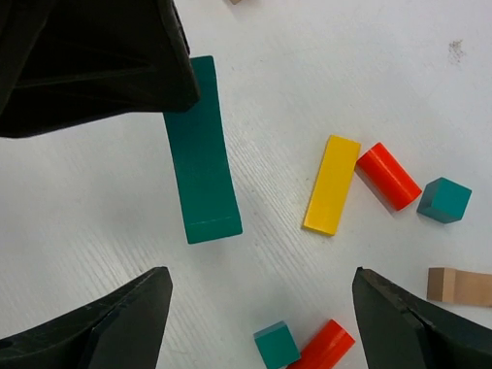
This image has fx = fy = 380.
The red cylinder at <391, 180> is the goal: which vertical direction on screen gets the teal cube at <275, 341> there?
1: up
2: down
1: up

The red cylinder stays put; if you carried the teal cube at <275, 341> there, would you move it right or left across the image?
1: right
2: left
1: right

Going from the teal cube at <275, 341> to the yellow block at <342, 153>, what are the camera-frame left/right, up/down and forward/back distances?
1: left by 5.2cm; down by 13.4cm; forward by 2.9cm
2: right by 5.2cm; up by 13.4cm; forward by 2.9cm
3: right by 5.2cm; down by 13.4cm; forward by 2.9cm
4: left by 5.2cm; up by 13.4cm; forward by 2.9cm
2: right by 5.2cm; up by 13.4cm; forward by 2.9cm

